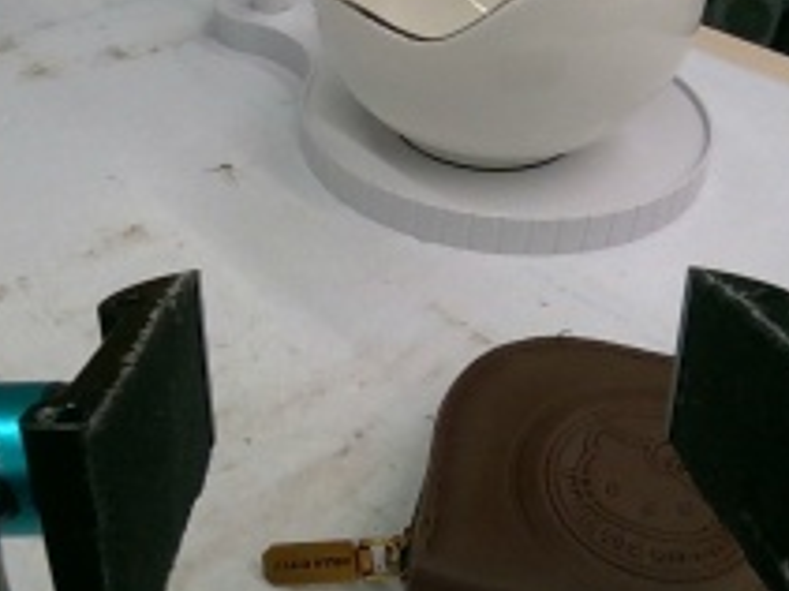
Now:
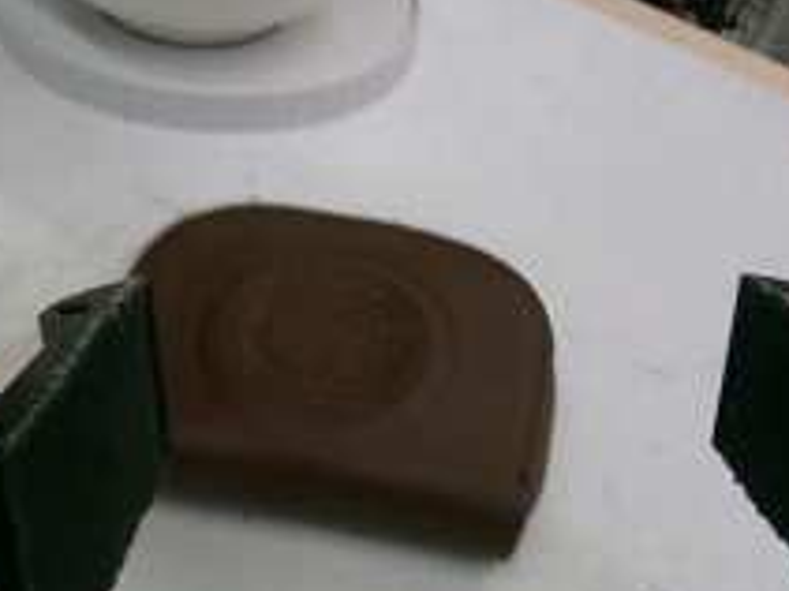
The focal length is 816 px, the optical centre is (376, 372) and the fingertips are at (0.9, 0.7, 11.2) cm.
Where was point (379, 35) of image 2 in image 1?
[671, 159]
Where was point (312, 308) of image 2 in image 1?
[631, 454]
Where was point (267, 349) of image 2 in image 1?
[586, 495]
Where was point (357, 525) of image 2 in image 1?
out of view
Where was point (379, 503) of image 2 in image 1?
out of view
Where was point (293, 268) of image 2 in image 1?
[607, 407]
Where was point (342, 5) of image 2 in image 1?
[632, 128]
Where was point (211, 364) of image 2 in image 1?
[528, 506]
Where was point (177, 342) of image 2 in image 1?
[492, 481]
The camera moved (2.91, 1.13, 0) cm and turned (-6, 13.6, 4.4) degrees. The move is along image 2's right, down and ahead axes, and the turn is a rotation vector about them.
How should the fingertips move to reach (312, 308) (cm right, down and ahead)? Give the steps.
In image 1: (631, 454)
Lens distortion: small
Corrected for the turn = (631, 454) rotated by (6, -13.6, -4.4) degrees = (431, 355)
Parallax in x = 431 - 312 = 119 px
Pixels from centre = 431 - 376 = 55 px
Depth = (focal length · move right - pixels from centre · move ahead) / parallax = (816 · 2.91 - 55 · 0) / 119 = (2374.56 - 0) / 119 = 2374.56 / 119 = 20.0 cm
Right of the camera = (x - centre x) · depth / focal length = (312 - 376) · 20.0 / 816 = -1.6 cm
Down from the camera = (y - centre y) · depth / focal length = (308 - 372) · 20.0 / 816 = -1.6 cm
Offset = (right, down, depth) - fingertips = (-1.6, -1.6, 20.0) - (0.9, 0.7, 11.2) = (-2.5, -2.3, 8.8) cm
Between the fingers? no
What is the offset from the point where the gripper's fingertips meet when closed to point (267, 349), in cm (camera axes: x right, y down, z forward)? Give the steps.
In image 1: (586, 495)
Lens distortion: small
Corrected for the turn = (586, 495) rotated by (6, -13.6, -4.4) degrees = (392, 397)
Parallax in x = 392 - 267 = 125 px
Pixels from centre = 392 - 376 = 16 px
Depth = (focal length · move right - pixels from centre · move ahead) / parallax = (816 · 2.91 - 16 · 0) / 125 = (2374.56 - 0) / 125 = 2374.56 / 125 = 19.0 cm
Right of the camera = (x - centre x) · depth / focal length = (267 - 376) · 19.0 / 816 = -2.5 cm
Down from the camera = (y - centre y) · depth / focal length = (349 - 372) · 19.0 / 816 = -0.5 cm
Offset = (right, down, depth) - fingertips = (-2.5, -0.5, 19.0) - (0.9, 0.7, 11.2) = (-3.4, -1.2, 7.8) cm
Between the fingers? no
